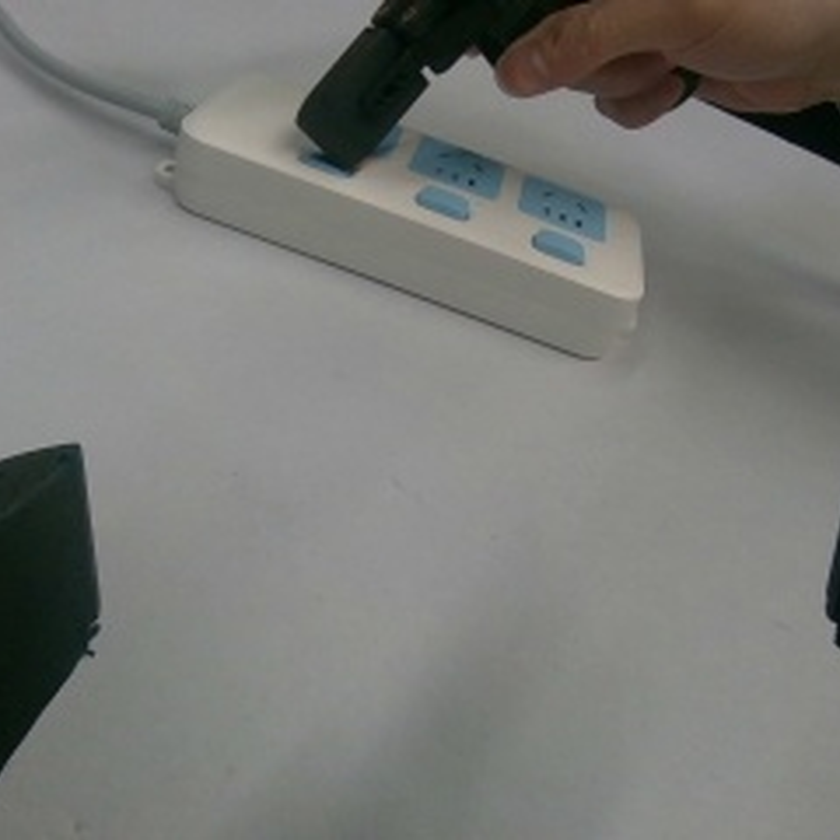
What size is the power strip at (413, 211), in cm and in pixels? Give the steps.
Real size ≈ 16.2 cm
Endpoints: (182, 126), (638, 295)
Apparent size = √((638 - 182)² + (295 - 126)²) = 486 px
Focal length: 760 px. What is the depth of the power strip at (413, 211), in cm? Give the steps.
Depth = focal length × real size / apparent size = 760 × 16.2 / 486 = 25.3 cm
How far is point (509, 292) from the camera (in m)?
0.26
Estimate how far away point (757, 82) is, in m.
0.27
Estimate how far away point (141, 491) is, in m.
0.18
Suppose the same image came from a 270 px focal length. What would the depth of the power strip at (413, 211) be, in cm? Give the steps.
Depth = focal length × real size / apparent size = 270 × 16.2 / 486 = 9.0 cm
